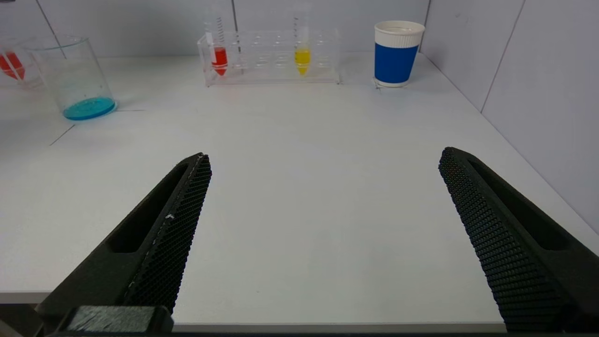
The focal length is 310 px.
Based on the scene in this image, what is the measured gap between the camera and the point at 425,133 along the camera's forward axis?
1.292ft

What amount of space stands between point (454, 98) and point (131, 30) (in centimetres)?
65.6

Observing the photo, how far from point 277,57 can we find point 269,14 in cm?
11.1

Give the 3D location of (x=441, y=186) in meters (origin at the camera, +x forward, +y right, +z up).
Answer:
(0.310, 0.142, -0.015)

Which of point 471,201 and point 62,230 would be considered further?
point 62,230

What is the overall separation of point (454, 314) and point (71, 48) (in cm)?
51.0

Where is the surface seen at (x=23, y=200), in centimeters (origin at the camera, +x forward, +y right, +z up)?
(30.3, -27.9, -2.8)

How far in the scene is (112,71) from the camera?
611 mm

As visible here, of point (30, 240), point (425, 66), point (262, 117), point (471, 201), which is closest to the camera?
point (471, 201)

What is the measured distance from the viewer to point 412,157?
35.2 cm

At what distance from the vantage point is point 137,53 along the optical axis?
67.8cm

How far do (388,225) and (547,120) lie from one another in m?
0.209

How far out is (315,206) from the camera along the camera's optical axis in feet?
0.952

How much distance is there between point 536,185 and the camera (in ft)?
1.018

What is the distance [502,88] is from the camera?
38.6 cm

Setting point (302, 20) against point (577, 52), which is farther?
point (302, 20)

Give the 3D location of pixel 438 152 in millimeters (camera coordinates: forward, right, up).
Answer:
(360, 162, 23)

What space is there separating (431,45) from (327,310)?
23.10 inches

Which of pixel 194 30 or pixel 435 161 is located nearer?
pixel 435 161

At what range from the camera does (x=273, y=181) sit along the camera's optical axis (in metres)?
0.321

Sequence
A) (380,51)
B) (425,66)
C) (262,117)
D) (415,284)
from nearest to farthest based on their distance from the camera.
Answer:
1. (415,284)
2. (262,117)
3. (380,51)
4. (425,66)

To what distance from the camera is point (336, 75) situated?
1.781 feet

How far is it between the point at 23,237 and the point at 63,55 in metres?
0.249
